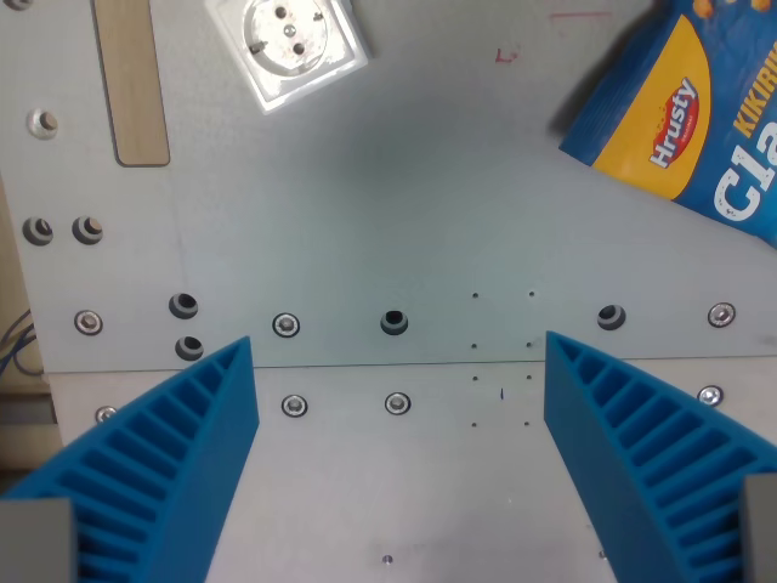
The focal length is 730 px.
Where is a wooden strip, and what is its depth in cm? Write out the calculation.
Position in the image: (129, 79)
Endpoints: (106, 86), (159, 79)
Apparent span = sqrt((159 - 106)^2 + (86 - 79)^2) = 53 px
Actual span: about 3.0 cm
Distance = focal length * actual span / apparent span = 730 * 3.0 / 53 = 41.3 cm
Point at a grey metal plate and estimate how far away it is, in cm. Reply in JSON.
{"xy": [401, 194], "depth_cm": 43.9}
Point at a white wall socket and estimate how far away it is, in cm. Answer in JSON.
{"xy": [287, 44], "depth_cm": 37.1}
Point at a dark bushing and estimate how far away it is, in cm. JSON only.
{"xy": [393, 322], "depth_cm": 47.5}
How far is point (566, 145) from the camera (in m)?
0.397
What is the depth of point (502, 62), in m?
0.411
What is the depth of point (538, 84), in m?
0.416
